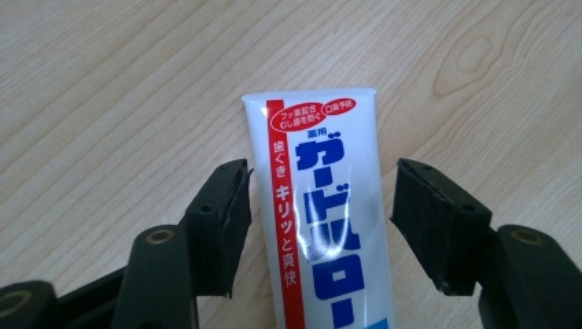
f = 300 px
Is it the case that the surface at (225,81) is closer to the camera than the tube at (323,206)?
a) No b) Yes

a)

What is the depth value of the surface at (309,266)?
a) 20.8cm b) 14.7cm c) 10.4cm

c)

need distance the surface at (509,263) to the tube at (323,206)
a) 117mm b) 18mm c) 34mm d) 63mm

d)

